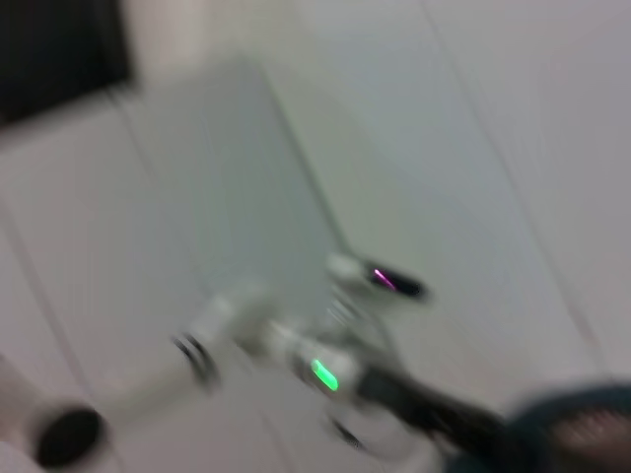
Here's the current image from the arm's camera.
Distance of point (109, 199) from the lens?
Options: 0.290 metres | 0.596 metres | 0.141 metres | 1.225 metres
1.225 metres

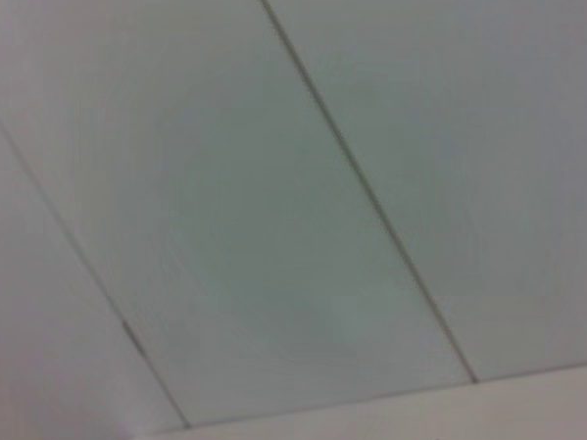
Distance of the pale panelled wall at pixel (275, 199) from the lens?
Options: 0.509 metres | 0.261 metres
0.509 metres

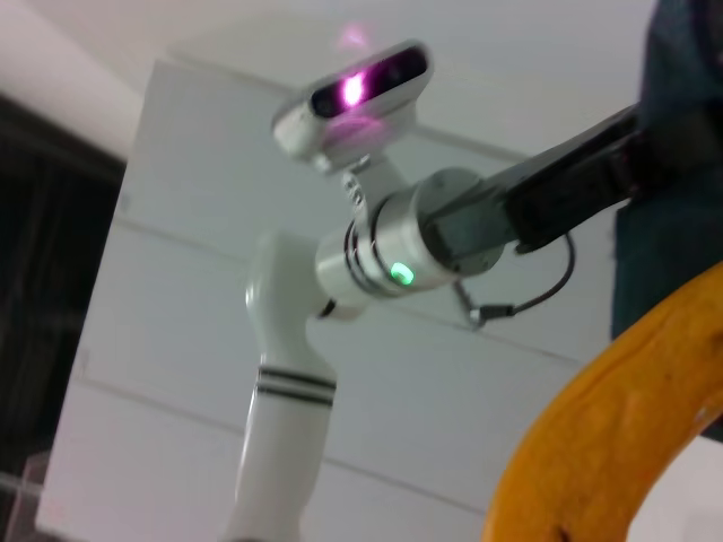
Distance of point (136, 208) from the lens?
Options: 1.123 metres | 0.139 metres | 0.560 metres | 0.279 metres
1.123 metres

